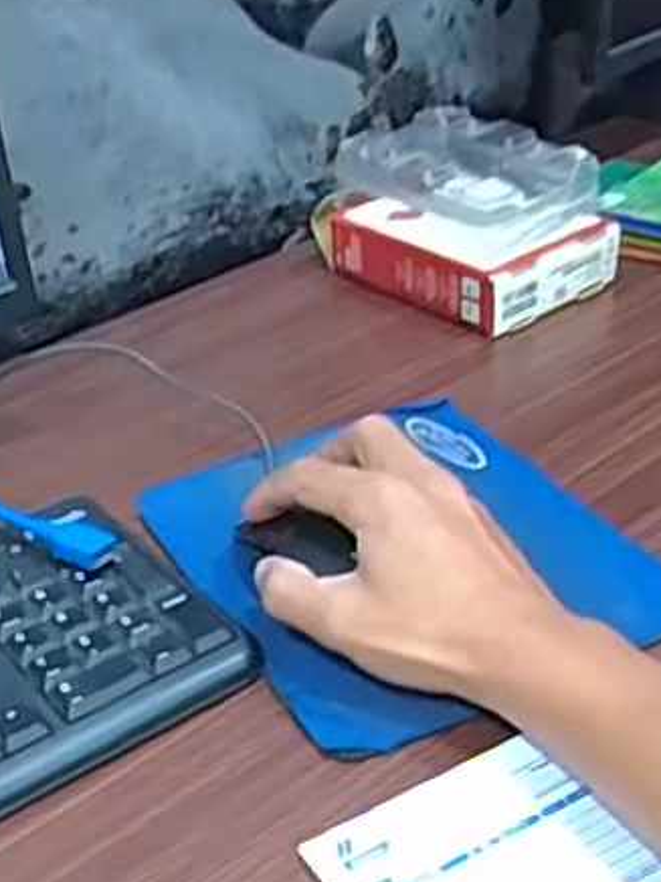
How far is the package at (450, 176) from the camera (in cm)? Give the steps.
Endpoints: (364, 132), (591, 213)
True size: about 14.4 cm
Size in pixels = sqrt((591 - 364)^2 + (213 - 132)^2) = 241 px
Focal length: about 1200 px
Depth = focal length * true size / size in pixels = 1200 * 14.4 / 241 = 71.7 cm
